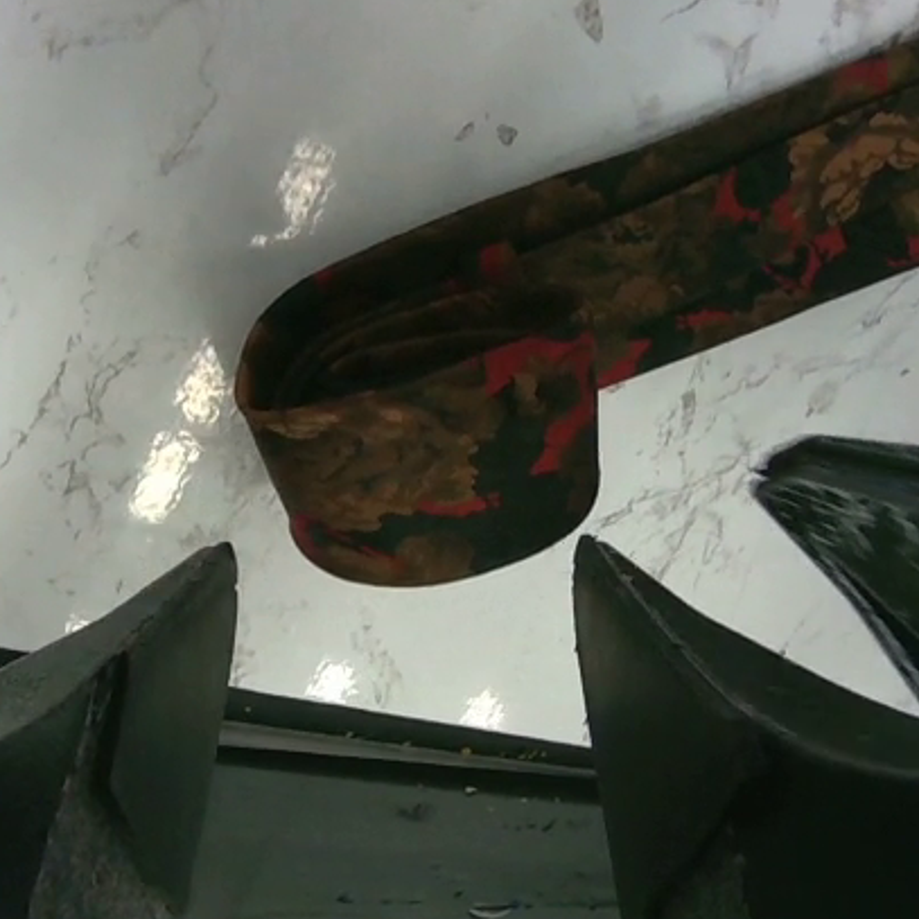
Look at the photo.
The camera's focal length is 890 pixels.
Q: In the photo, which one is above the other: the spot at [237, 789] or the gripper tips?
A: The gripper tips
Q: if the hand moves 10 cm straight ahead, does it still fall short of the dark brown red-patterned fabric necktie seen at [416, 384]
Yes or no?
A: No
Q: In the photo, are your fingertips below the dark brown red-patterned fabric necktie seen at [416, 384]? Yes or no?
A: Yes
